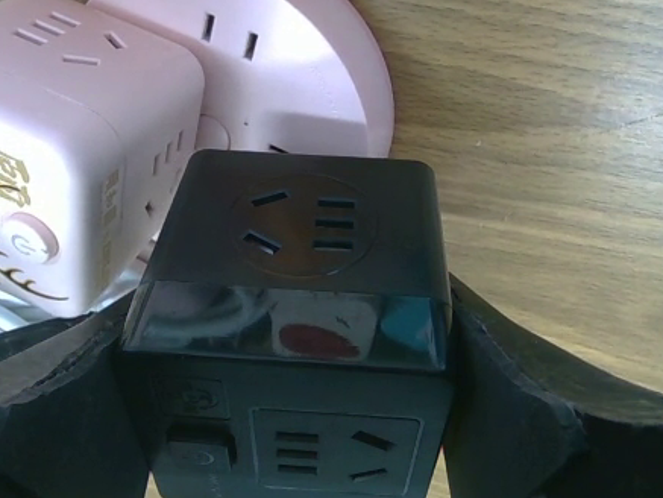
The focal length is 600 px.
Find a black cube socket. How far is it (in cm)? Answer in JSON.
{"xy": [290, 389], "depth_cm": 10.4}
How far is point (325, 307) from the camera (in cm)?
10.6
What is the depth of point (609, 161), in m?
0.173
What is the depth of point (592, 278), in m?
0.195
